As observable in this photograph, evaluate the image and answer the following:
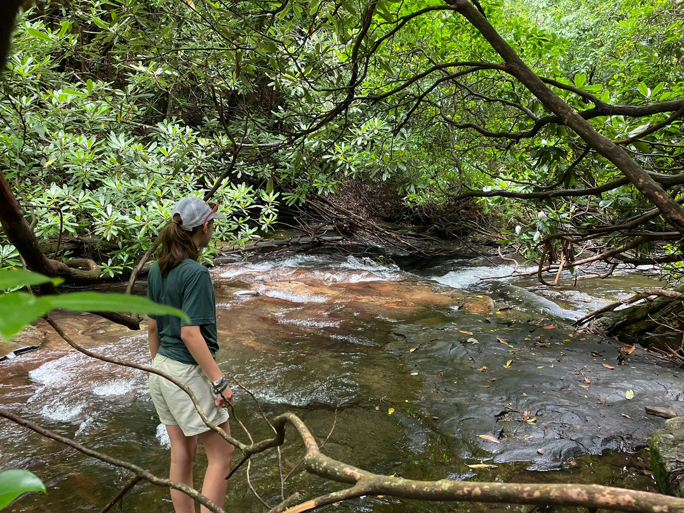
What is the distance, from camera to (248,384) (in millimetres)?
4762

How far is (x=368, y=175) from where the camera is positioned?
12976mm

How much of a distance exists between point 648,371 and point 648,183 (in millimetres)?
3427

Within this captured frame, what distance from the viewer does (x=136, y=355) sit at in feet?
17.6

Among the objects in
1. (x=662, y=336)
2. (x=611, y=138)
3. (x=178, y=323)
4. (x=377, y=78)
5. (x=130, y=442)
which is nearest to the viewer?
(x=178, y=323)

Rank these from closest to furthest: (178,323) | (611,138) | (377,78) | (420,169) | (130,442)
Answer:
(178,323) → (611,138) → (130,442) → (377,78) → (420,169)

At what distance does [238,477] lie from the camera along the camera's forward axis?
10.9 ft

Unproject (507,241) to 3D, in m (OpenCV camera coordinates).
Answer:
(2.16, -0.19, 5.76)

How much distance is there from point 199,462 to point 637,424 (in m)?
3.70

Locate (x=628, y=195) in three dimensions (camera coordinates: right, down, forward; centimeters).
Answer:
(271, -58, 416)

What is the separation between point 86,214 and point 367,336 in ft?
16.2

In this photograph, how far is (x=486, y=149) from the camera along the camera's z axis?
7694 millimetres

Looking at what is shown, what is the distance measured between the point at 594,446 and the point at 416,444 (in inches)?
55.4

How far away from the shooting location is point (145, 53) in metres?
3.82

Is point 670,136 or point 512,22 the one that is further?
point 512,22

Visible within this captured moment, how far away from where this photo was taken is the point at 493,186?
6377 millimetres

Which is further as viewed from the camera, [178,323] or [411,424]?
[411,424]

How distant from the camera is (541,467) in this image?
331cm

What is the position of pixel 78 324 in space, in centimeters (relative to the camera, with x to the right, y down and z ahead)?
(-383, 99, 642)

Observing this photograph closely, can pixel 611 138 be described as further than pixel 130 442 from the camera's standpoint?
No

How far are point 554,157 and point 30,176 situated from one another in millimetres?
6970

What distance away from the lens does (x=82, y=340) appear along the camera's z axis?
5.70m

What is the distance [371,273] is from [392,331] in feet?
14.3
